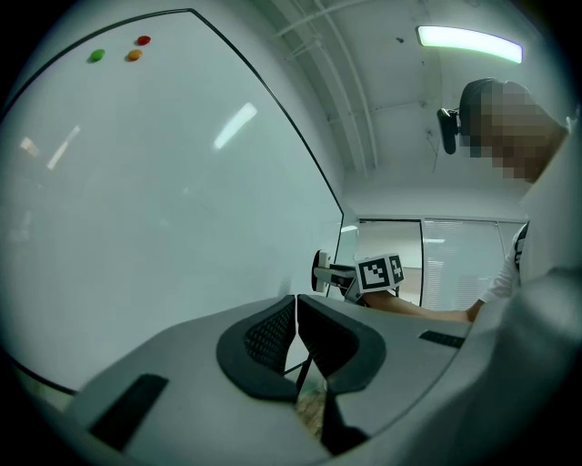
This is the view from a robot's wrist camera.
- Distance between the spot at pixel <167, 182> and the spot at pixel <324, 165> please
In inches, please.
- 72.3 in
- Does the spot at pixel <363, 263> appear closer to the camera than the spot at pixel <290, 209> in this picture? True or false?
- True
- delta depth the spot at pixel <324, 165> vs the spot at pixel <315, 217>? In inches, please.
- 44.8 in
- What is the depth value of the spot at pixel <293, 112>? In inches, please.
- 42.3 in
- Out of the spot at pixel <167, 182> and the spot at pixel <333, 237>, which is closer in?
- The spot at pixel <167, 182>
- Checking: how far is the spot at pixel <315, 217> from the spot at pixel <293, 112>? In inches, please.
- 47.5 in
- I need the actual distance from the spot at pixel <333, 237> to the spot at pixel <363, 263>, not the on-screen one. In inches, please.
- 19.4 in
